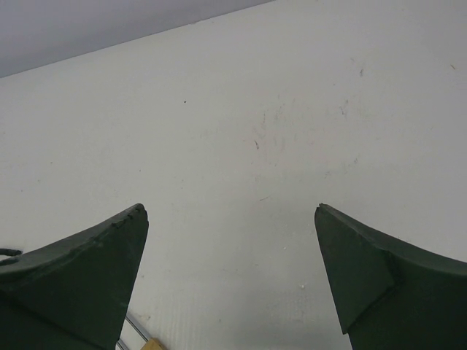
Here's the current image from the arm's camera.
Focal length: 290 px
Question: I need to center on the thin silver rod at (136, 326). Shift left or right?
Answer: left

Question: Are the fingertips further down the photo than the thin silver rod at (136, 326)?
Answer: no

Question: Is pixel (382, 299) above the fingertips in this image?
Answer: no

